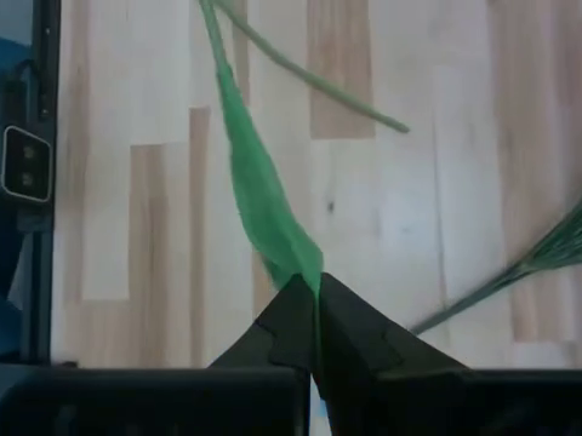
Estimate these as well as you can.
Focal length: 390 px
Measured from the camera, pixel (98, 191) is 27.5 centimetres away.
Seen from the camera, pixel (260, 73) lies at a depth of 28.8 centimetres.
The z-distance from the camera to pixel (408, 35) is 29.5 centimetres.
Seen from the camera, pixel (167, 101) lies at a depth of 28.4 centimetres.
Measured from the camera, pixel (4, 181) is 22.3 centimetres away.
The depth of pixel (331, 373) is 8.3 centimetres.
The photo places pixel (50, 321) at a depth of 26.6 centimetres.
